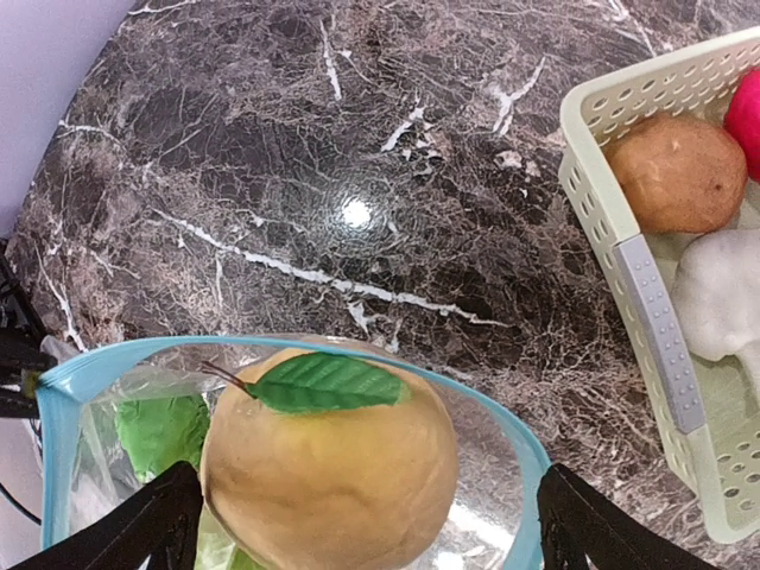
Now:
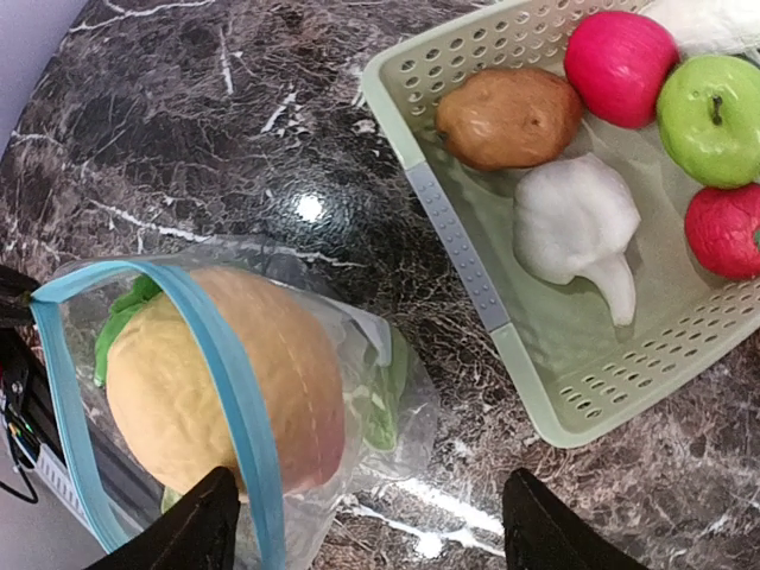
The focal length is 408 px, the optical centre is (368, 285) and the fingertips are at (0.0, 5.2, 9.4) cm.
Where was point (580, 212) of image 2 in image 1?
[745, 290]
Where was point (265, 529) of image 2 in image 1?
out of view
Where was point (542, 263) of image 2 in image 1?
[700, 338]
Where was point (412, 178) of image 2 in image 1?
[625, 252]
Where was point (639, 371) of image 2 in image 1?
out of view
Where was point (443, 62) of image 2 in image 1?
[628, 103]
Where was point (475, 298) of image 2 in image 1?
[680, 397]
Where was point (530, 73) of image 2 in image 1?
[710, 128]
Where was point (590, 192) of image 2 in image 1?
[757, 270]
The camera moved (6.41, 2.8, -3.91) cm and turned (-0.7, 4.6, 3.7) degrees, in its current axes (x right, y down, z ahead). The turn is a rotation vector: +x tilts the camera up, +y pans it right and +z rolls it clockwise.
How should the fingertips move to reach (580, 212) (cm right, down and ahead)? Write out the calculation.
Same point in image 1: (745, 290)
Lens distortion: too large to triangulate
Estimated depth ~ 19.9 cm
Right of the camera ~ 11.5 cm
Down from the camera ~ -4.0 cm
Offset = (right, down, depth) - fingertips = (11.5, -4.0, 19.9) - (0.0, 5.2, 9.4) = (11.5, -9.2, 10.5) cm
Between the fingers? no
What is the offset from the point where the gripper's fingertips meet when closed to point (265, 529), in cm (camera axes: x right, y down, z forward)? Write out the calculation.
Same point in image 1: out of view, so can't triangulate
Estimated depth ~ 9.0 cm
Right of the camera ~ -2.7 cm
Down from the camera ~ 6.3 cm
Offset = (right, down, depth) - fingertips = (-2.7, 6.3, 9.0) - (0.0, 5.2, 9.4) = (-2.7, 1.1, -0.4) cm
Between the fingers? maybe
